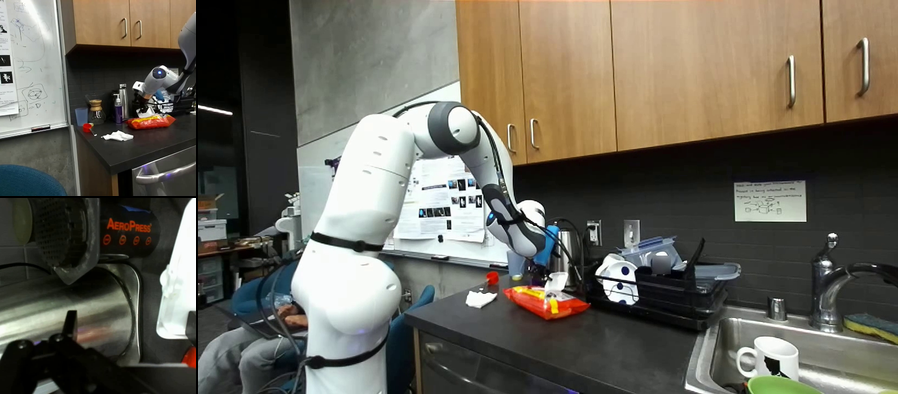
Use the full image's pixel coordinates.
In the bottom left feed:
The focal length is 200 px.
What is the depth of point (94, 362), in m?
0.087
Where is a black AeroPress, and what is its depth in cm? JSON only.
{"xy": [129, 230], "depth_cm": 21.4}
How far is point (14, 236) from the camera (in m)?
0.338
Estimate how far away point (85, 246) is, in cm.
17.8
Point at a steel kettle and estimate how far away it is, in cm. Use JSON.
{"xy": [37, 315], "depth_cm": 22.2}
